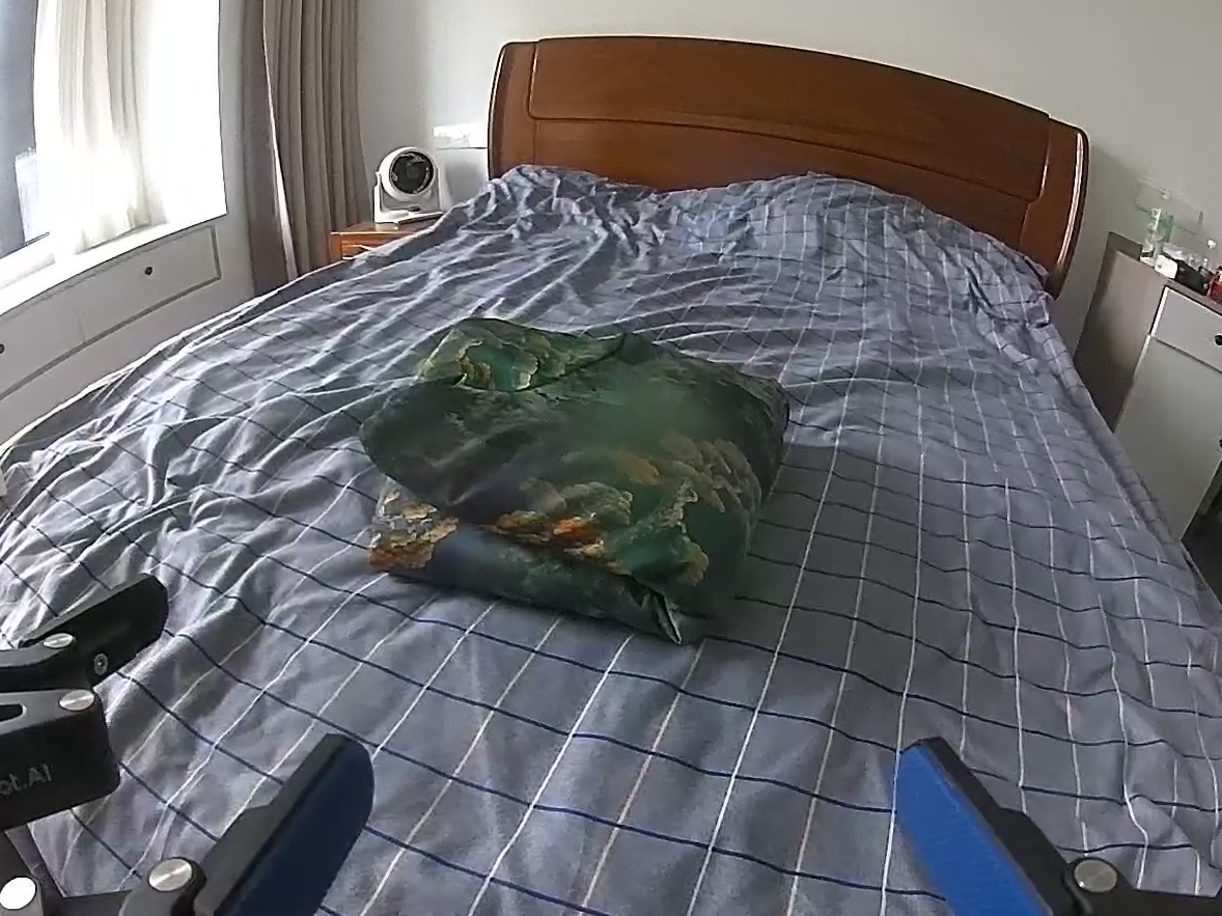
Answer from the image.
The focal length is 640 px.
### Which direction on screen, down or up, brings the wooden headboard at (635, 110) to the garment at (560, 471)?
Down

### Is the garment at (560, 471) narrow enough to fit between fingers with a 0.13 m opening?
No

### The garment at (560, 471) doesn't move, so does the wooden headboard at (635, 110) have to travel farther from the camera or closer to the camera to get to it?
Closer

